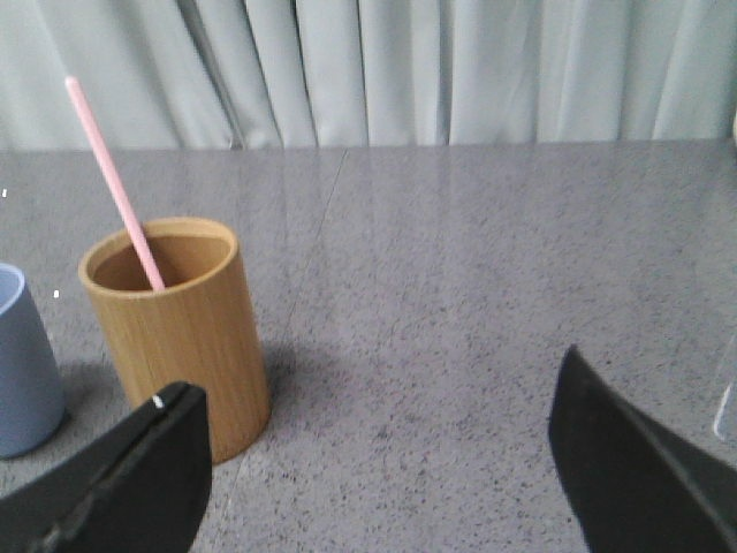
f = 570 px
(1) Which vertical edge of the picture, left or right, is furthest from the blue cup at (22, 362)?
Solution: right
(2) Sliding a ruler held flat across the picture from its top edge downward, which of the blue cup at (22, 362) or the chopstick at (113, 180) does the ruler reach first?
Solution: the chopstick
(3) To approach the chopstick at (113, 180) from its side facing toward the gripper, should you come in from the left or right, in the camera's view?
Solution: right
